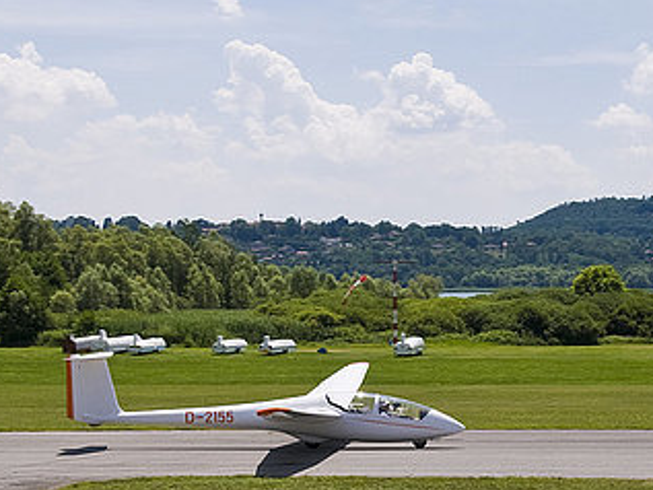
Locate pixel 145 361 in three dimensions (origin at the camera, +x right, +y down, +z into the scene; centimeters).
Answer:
(-1210, 778, 7729)

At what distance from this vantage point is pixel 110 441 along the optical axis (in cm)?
3589

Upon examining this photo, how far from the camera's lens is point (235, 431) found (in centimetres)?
3730

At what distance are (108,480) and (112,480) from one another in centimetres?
11

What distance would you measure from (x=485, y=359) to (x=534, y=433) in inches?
1637

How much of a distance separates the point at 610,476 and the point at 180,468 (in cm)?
1110

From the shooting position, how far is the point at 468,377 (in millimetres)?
63599

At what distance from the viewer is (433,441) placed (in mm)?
35771

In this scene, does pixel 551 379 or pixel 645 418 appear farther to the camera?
pixel 551 379

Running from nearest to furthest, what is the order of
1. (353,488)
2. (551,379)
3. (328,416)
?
(353,488)
(328,416)
(551,379)

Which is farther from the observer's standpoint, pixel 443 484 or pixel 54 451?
pixel 54 451

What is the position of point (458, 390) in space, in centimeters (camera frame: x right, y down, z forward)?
(638, 703, 5606)

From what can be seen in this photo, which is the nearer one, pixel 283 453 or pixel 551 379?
pixel 283 453

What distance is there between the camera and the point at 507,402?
159 feet

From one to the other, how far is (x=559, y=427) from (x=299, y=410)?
1097cm

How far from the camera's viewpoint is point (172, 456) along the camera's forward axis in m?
32.8

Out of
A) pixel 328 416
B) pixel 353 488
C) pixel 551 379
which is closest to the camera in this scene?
pixel 353 488

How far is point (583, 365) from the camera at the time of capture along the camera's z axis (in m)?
72.1

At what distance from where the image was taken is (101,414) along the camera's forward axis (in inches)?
1389

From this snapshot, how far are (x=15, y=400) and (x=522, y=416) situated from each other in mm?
22523

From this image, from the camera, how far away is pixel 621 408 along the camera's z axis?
4564 centimetres

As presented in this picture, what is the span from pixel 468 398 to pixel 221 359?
1230 inches

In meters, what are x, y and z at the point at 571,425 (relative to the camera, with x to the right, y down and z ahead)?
(8.38, 6.17, 39.65)
